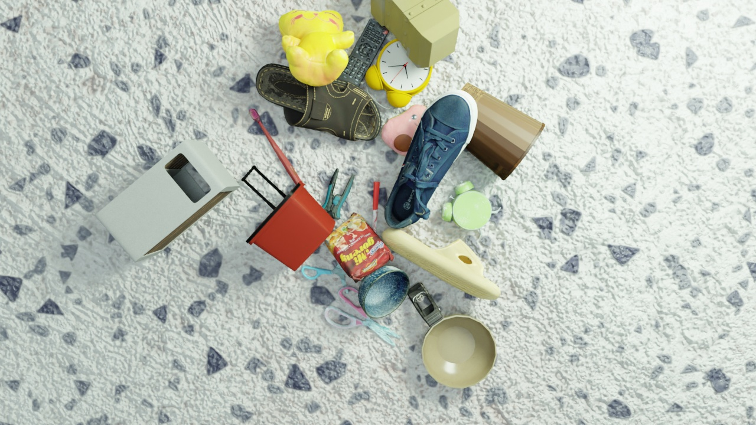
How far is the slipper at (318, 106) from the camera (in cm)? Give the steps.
Opposite edges: (256, 87), (381, 120)
Physical size across the line of sight ≈ 25.3 cm
Size in pixels = sqrt((381 - 256)^2 + (120 - 87)^2) = 129 px
Focal length ≈ 540 px
Depth = focal length * physical size / size in pixels = 540 * 25.3 / 129 = 105.9 cm
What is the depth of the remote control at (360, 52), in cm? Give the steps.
Opposite edges: (379, 24), (348, 82)
Physical size across the line of sight ≈ 13.3 cm
Size in pixels = sqrt((379 - 348)^2 + (82 - 24)^2) = 66 px
Depth = focal length * physical size / size in pixels = 540 * 13.3 / 66 = 108.8 cm
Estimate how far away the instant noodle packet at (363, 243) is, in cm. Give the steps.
Opposite edges: (339, 225), (376, 270)
Physical size across the line of sight ≈ 11.5 cm
Size in pixels = sqrt((376 - 339)^2 + (270 - 225)^2) = 58 px
Depth = focal length * physical size / size in pixels = 540 * 11.5 / 58 = 107.1 cm
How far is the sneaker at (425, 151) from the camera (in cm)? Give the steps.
Opposite edges: (465, 91), (396, 228)
Physical size across the line of sight ≈ 28.4 cm
Size in pixels = sqrt((465 - 396)^2 + (228 - 91)^2) = 153 px
Depth = focal length * physical size / size in pixels = 540 * 28.4 / 153 = 100.2 cm
